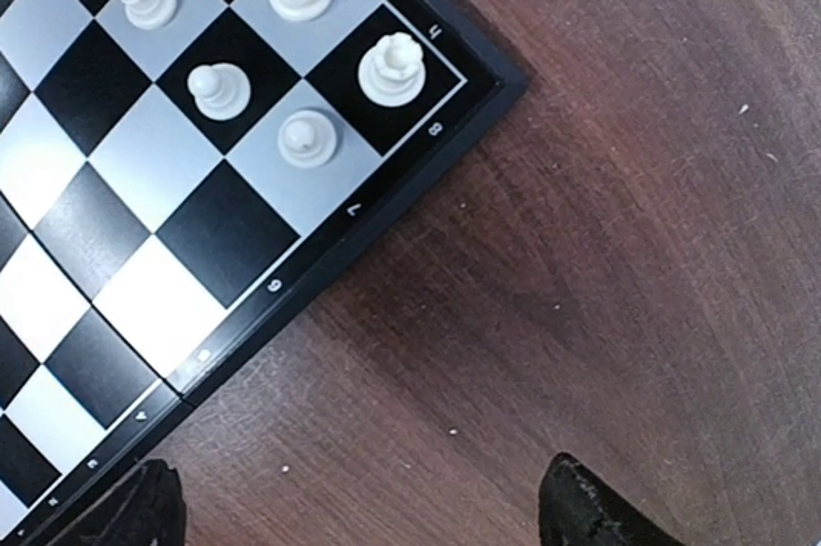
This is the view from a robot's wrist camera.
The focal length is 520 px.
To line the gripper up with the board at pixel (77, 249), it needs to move 8.7cm to the left.
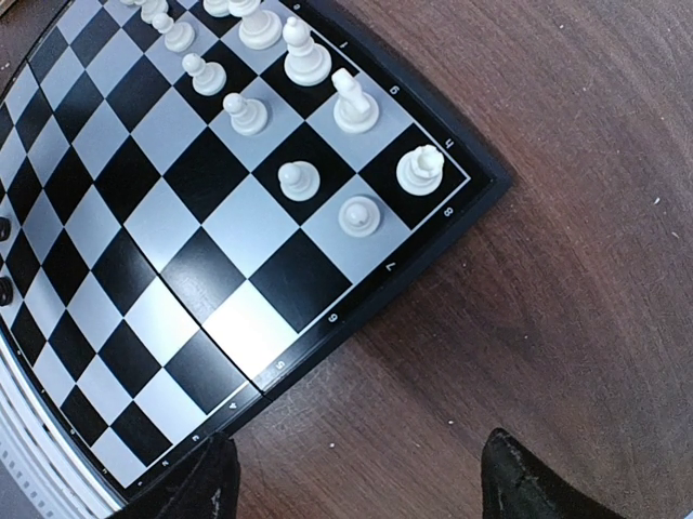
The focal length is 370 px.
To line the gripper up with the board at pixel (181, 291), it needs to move 7.8cm to the left.
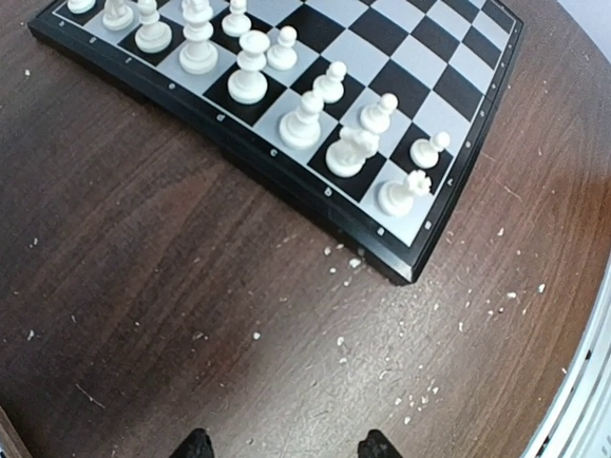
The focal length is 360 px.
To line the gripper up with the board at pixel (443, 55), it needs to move 10.4cm to the right.
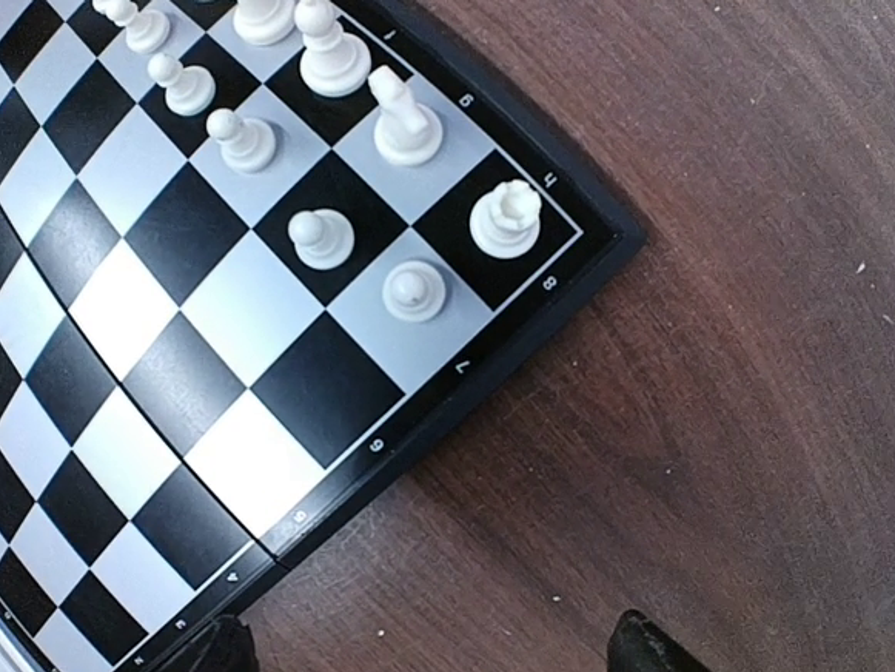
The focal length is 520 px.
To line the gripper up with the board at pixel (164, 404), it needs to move 7.8cm to the left.
